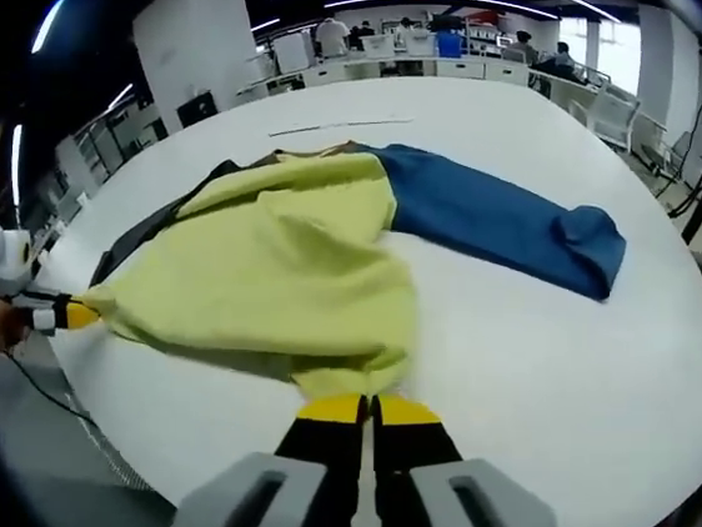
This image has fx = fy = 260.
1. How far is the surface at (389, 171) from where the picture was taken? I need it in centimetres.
Approx. 27.6 cm.
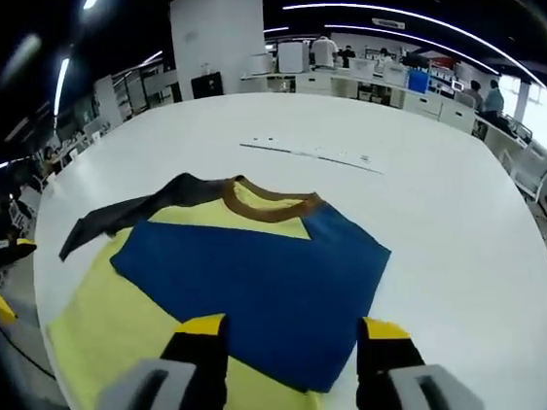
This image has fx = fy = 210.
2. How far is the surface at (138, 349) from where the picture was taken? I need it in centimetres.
Approx. 12.8 cm.
